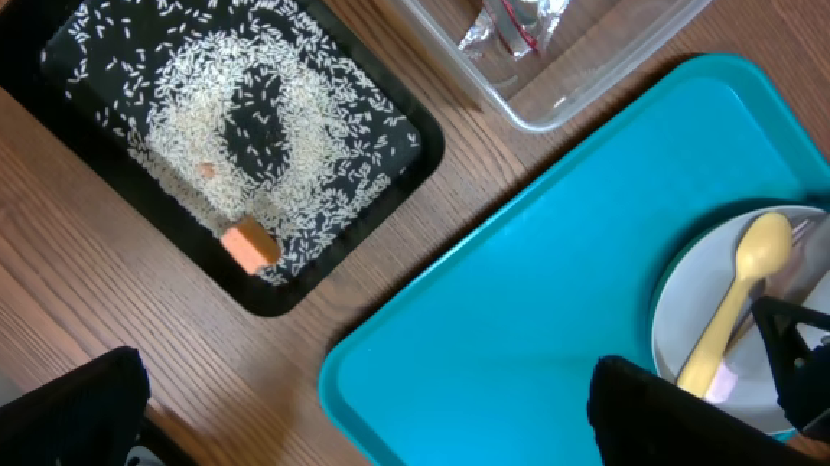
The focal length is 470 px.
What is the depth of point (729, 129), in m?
0.352
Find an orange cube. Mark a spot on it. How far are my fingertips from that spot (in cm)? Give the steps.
Where the fingertips would meet: at (365, 373), depth ≈ 9.5 cm
Orange cube: at (250, 247), depth ≈ 32.2 cm
Ahead = object depth − fingertip depth = 32.2 − 9.5 = 22.7 cm
Right of the fingertips ≈ -8.1 cm
Down from the fingertips ≈ -0.6 cm
Distance = √(ahead² + right² + down²) = √(22.7² + (-8.1)² + (-0.6)²) = 24.1 cm
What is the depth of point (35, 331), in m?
0.370
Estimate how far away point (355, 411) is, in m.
0.388
